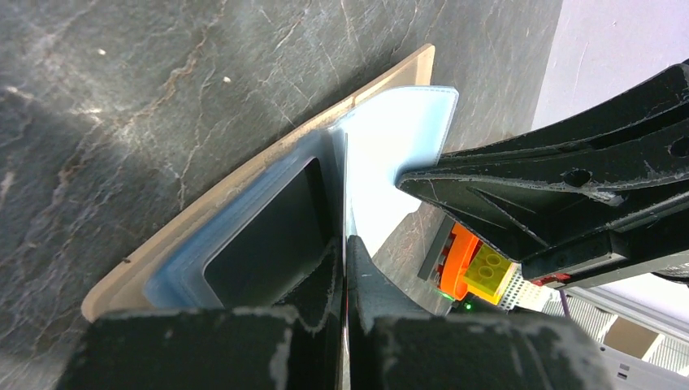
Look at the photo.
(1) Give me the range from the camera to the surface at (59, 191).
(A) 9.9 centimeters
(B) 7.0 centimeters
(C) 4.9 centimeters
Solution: (B)
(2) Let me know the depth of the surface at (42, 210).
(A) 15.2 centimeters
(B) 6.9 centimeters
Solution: (B)
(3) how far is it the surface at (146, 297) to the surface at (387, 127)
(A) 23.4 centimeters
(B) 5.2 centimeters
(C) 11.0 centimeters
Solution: (C)
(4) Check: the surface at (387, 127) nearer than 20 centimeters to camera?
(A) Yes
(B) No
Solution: (A)
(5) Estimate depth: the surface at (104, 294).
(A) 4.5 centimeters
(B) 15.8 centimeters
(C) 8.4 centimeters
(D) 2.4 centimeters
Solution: (C)
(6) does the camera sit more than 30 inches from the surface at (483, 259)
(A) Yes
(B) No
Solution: (B)
